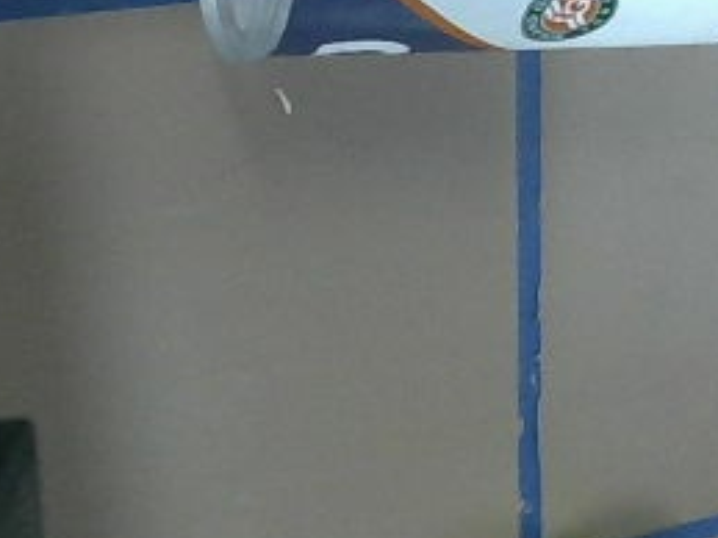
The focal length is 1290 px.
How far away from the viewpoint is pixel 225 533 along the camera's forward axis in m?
0.450

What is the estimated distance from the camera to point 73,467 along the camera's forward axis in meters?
0.424

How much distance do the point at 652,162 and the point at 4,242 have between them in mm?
236

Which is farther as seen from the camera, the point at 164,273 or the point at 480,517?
the point at 480,517

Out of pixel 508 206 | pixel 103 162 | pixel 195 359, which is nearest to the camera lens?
pixel 103 162

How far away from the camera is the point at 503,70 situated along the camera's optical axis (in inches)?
17.66

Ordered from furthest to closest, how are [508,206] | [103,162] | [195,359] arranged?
[508,206] → [195,359] → [103,162]

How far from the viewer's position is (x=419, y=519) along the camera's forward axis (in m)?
0.477

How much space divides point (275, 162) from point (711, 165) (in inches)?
6.81

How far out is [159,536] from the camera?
44.1 centimetres

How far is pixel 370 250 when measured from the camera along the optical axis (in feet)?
1.461

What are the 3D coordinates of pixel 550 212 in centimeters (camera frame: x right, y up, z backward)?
(6.9, 2.1, -46.8)

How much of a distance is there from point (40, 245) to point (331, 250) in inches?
3.86

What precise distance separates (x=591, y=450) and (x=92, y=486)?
0.618 feet

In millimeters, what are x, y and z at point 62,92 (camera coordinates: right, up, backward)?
(-92, 55, -394)

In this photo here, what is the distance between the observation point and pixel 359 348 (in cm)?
45.2

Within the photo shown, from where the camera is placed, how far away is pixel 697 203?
1.611 ft

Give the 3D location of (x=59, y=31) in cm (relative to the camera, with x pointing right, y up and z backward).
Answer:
(-9.2, 7.3, -38.9)

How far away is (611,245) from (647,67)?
0.067 meters

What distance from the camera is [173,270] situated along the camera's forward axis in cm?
42.1

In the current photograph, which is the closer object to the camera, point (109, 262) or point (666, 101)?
point (109, 262)

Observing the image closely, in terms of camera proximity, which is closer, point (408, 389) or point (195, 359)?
point (195, 359)

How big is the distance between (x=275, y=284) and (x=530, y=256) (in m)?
0.097
